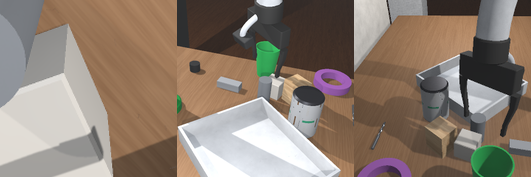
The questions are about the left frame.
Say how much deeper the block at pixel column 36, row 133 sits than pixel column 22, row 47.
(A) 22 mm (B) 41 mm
B
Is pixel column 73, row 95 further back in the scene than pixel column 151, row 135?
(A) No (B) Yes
A
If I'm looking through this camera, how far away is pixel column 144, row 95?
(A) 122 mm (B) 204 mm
B
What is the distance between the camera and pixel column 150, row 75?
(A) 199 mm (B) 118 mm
A
